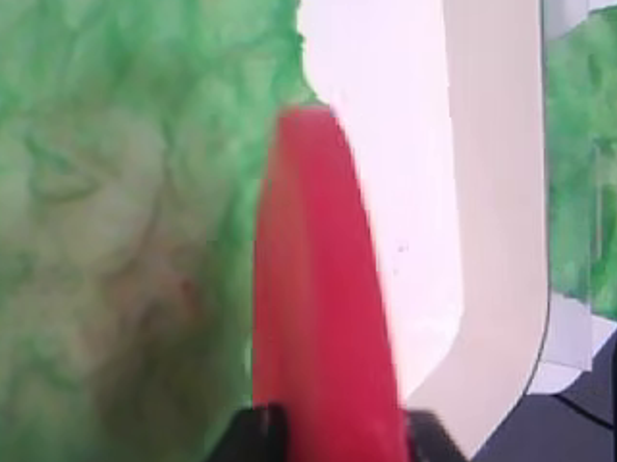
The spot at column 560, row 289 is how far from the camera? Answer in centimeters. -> 30.8
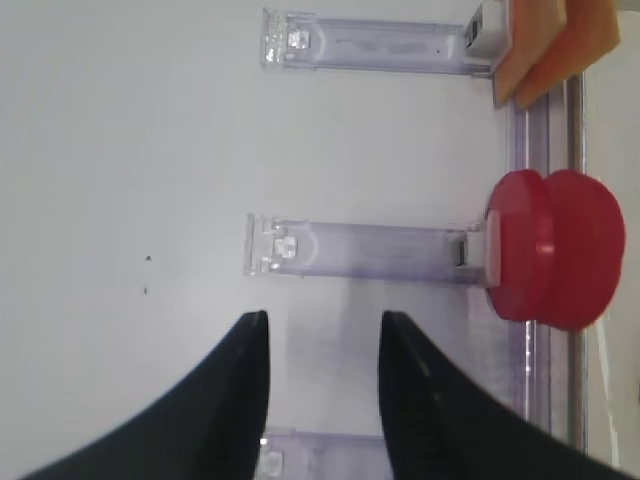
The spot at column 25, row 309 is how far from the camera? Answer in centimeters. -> 30.3
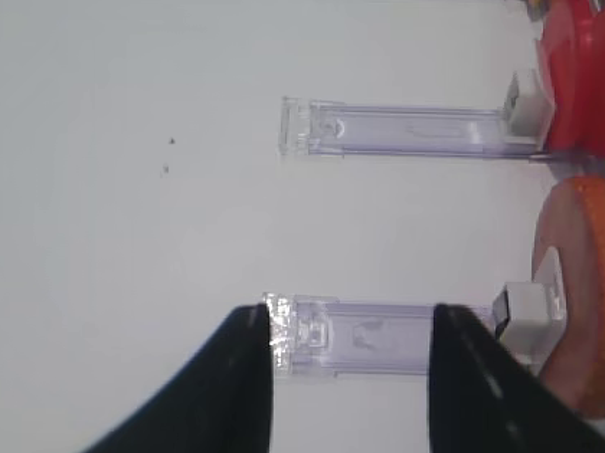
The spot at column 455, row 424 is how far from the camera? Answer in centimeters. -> 9.9
